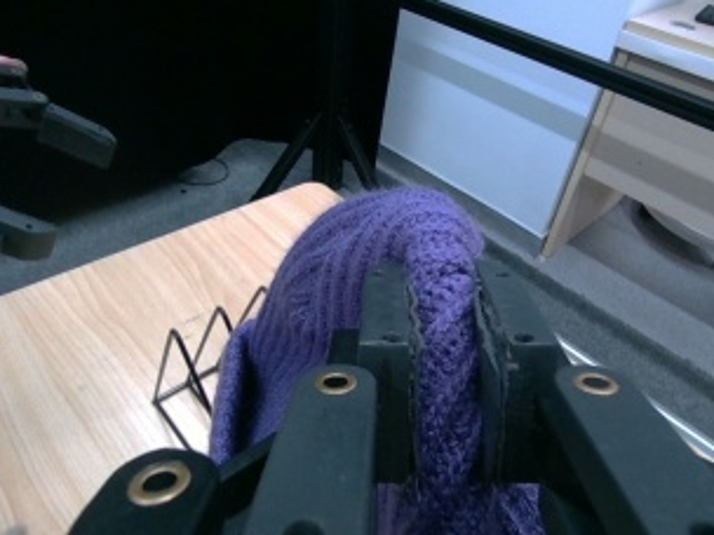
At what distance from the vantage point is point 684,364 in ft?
4.313

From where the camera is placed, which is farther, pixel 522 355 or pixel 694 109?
pixel 694 109

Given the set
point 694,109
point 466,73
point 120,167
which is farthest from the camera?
point 120,167

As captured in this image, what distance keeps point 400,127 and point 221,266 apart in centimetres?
137.2

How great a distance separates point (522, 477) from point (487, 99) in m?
1.589

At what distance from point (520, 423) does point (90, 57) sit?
5.373 feet

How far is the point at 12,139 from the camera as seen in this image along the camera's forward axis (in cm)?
140.7

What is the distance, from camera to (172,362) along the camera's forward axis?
1.677 ft

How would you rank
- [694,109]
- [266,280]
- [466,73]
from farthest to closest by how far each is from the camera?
1. [466,73]
2. [694,109]
3. [266,280]

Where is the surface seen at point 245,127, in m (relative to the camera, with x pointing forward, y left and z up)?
(1.895, 0.402, 0.510)

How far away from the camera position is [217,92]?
1.738 meters

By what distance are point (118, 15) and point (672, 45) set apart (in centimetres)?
139.6

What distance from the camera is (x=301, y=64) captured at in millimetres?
1891

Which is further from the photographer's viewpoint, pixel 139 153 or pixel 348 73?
pixel 139 153

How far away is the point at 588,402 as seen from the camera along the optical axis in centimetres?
6.3

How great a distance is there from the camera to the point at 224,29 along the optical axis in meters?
1.629

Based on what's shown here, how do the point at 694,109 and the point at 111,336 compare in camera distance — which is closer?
the point at 111,336

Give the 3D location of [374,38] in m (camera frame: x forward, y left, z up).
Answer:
(1.413, -0.051, 0.635)

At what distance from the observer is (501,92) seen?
58.15 inches

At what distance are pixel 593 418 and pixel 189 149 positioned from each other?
74.05 inches

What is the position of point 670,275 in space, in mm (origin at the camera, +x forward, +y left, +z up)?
(1591, -1025, -27)

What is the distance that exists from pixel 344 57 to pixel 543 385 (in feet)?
4.950

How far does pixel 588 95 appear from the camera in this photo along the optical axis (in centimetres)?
129.1
